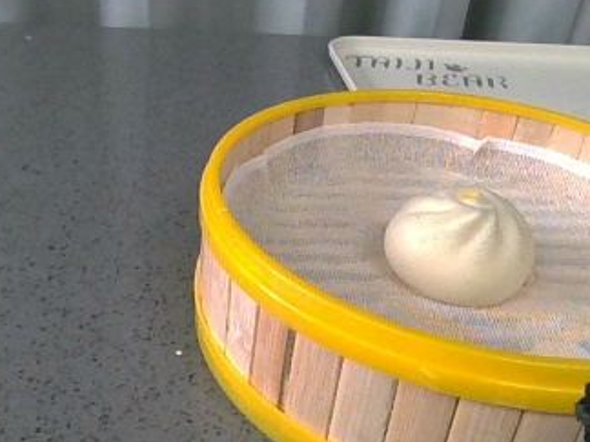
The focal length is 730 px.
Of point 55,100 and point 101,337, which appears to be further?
point 55,100

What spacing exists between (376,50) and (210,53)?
0.160 metres

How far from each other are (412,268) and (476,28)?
53.8cm

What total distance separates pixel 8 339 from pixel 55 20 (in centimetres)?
50.3

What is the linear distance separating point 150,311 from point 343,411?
11.7 cm

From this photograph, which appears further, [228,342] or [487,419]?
[228,342]

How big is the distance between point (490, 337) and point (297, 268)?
79 mm

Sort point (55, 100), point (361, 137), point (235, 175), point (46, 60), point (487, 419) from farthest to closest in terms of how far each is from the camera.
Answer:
point (46, 60) → point (55, 100) → point (361, 137) → point (235, 175) → point (487, 419)

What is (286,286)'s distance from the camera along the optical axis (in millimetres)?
230

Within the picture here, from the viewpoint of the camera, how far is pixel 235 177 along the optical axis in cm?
32.7

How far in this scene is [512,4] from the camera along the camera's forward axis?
2.448ft

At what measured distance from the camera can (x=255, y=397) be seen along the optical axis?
257 millimetres

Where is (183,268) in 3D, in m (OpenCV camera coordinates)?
(-0.055, 0.023, 0.349)

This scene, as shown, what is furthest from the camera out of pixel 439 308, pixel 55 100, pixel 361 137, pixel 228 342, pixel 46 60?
pixel 46 60

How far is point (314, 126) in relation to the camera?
1.234ft

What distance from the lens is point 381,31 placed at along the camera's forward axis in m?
0.751

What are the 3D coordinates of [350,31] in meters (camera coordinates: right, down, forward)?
(0.053, -0.188, 0.744)

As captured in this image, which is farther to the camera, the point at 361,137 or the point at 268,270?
the point at 361,137

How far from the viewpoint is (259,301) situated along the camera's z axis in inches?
9.35

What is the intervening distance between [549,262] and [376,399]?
0.473 ft

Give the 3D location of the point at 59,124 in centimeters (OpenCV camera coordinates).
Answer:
(-16.1, -6.6, 48.4)

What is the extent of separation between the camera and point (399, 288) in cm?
30.3

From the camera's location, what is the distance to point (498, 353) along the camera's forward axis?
21.0 cm
